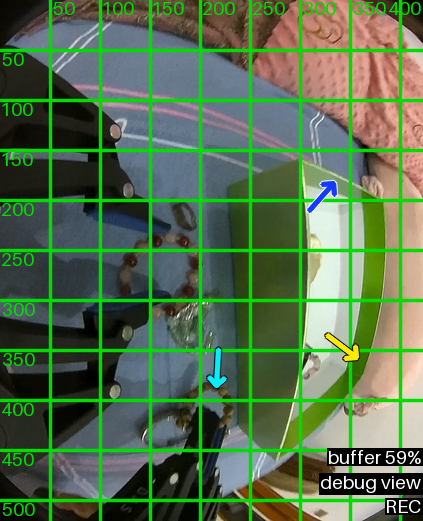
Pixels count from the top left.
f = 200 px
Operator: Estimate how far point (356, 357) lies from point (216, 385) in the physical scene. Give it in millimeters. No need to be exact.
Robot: 248 mm
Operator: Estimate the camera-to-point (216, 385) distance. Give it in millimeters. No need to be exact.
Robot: 134 mm
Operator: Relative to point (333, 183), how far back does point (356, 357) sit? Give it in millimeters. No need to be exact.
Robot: 105 mm
